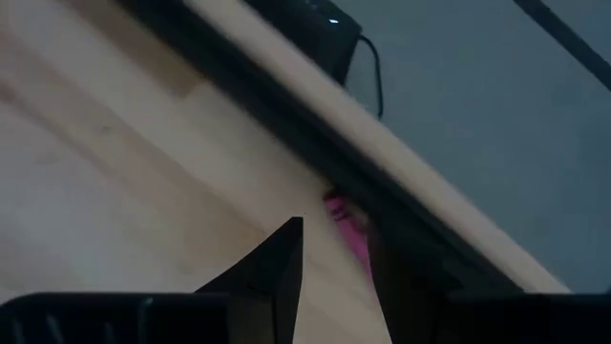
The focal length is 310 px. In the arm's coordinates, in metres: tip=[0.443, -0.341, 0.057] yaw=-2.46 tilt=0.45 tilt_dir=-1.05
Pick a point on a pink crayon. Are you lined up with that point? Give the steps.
Pink crayon: pixel (352, 229)
Where the gripper would land: (322, 217)
Gap right in the image ≈ 0.015 m
Gap up in the image ≈ -0.006 m
Image right, in the arm's axes = (cos(yaw), sin(yaw)) = (cos(-2.46), sin(-2.46)) = (-0.777, -0.630)
Image up, in the arm's axes = (-sin(yaw), cos(yaw)) = (0.630, -0.777)
Move = gap right × image right + gap up × image up = 0.015 × (-0.777, -0.630) + (-0.006) × (0.630, -0.777) = (-0.015, -0.005) m
New position = tip + move = (0.443, -0.341) + (-0.015, -0.005) = (0.428, -0.346) m
Distance to move = √((-0.015)² + (-0.005)²) = 0.016 m
Lined up (within 0.02 m)? 0.016 < 0.02, so yes
